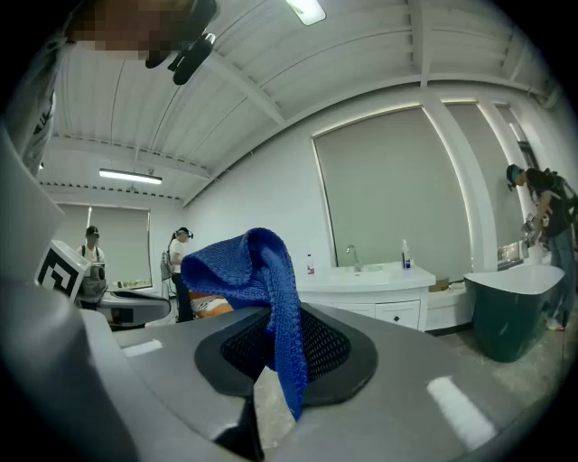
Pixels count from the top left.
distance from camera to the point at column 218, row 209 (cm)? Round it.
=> Roughly 249 centimetres from the viewpoint.
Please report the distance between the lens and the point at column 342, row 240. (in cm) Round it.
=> 146 centimetres.
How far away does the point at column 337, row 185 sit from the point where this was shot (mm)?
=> Somewhere near 1487 millimetres.
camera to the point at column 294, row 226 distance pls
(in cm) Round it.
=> Its depth is about 162 centimetres.
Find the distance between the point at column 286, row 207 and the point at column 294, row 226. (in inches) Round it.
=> Somewhere around 11 inches.
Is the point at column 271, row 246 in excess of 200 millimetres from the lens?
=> no
